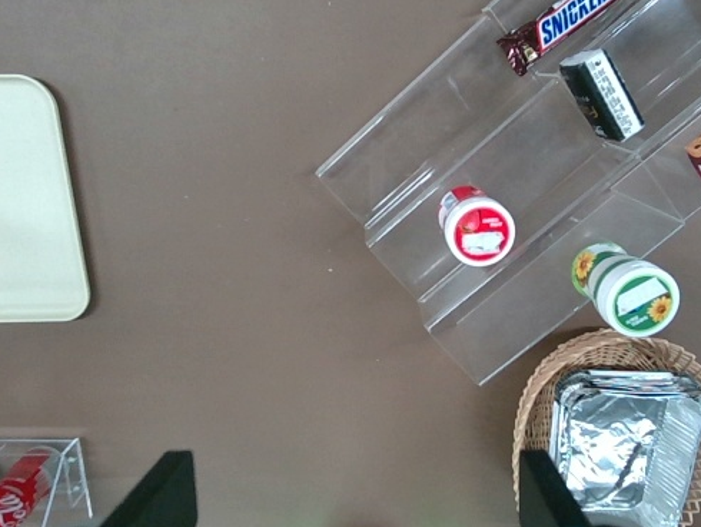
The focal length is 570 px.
Looking through the camera, the point at (286, 238) is about 60.8 cm away.
The point at (292, 36) lies at roughly 54.7 cm from the camera.
The estimated depth of the point at (211, 95) from the camera is 56.8 cm.
The range from the camera to the point at (580, 109) is 52.7 cm.
